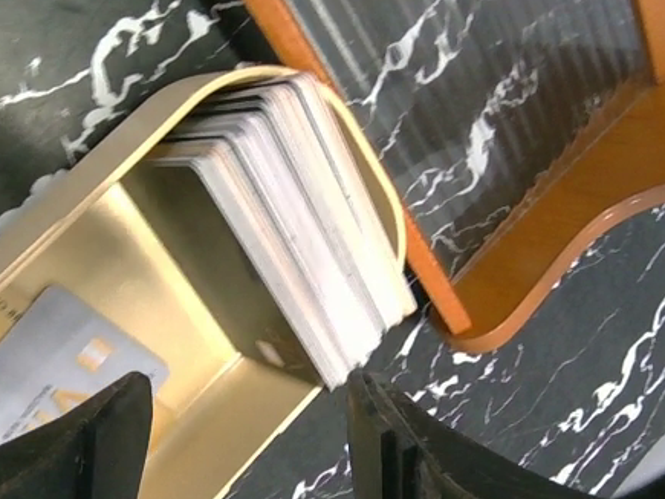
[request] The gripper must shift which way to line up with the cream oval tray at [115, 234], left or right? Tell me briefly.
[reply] I'm going with left.
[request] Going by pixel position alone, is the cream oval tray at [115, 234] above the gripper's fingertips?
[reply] Yes.
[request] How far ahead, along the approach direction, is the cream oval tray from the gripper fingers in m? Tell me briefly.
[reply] 0.063 m in the pointing direction.
